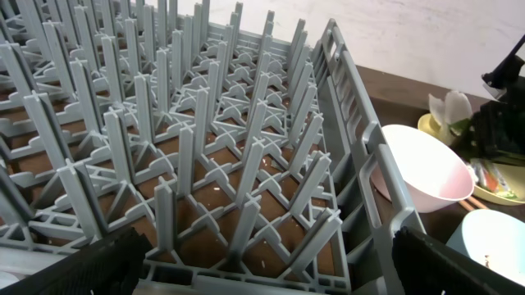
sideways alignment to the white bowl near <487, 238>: right 23.1 cm
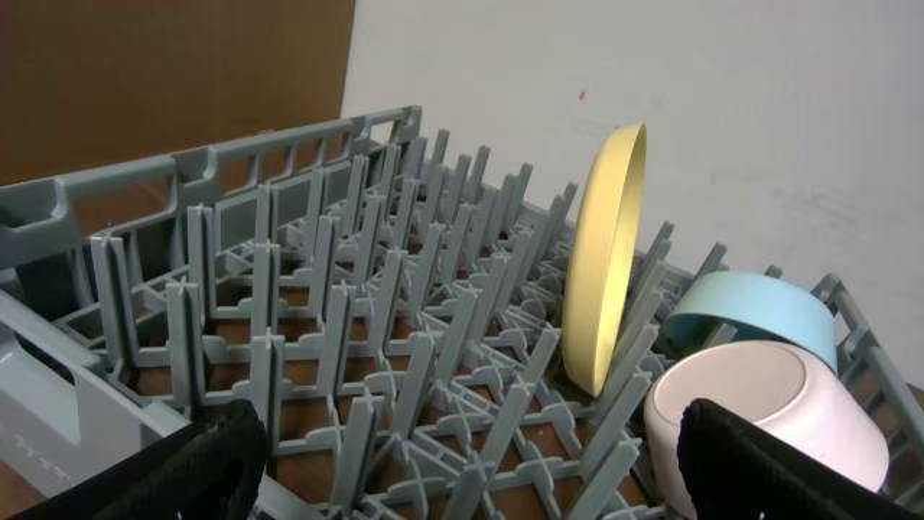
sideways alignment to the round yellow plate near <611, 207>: right 7.6 cm
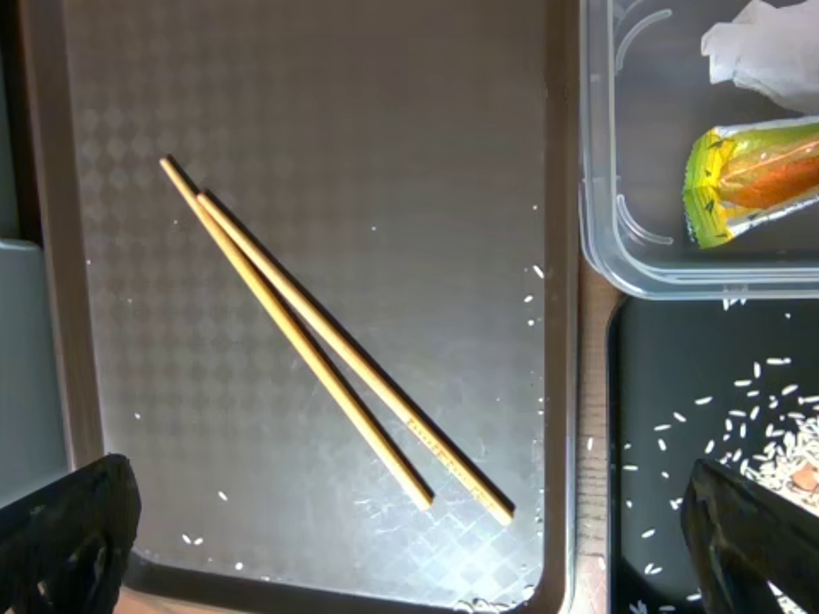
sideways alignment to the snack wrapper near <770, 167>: right 14.5 cm
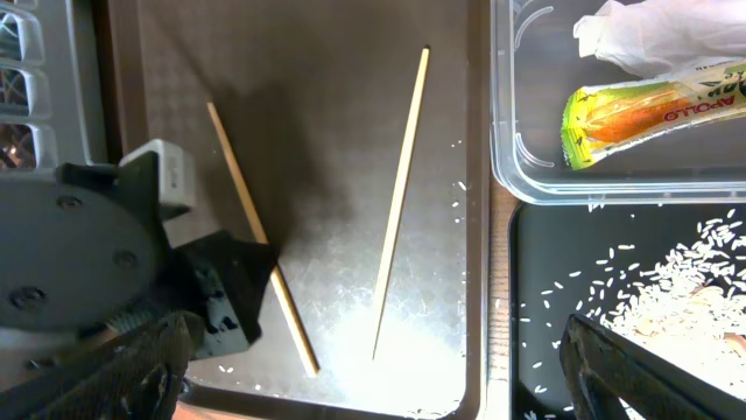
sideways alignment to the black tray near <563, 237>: right 13.0 cm
